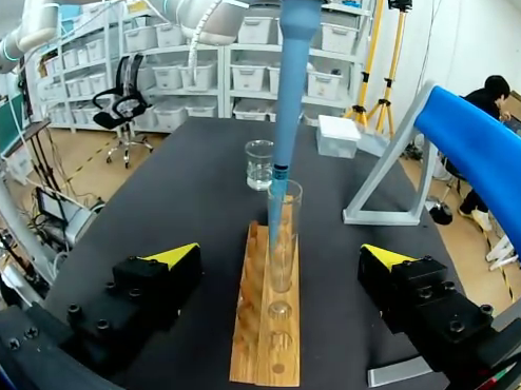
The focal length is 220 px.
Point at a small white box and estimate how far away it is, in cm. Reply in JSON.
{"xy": [339, 136], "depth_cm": 55.0}
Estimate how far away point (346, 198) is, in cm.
44.2
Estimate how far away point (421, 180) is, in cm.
34.2
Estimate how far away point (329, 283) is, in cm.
28.4
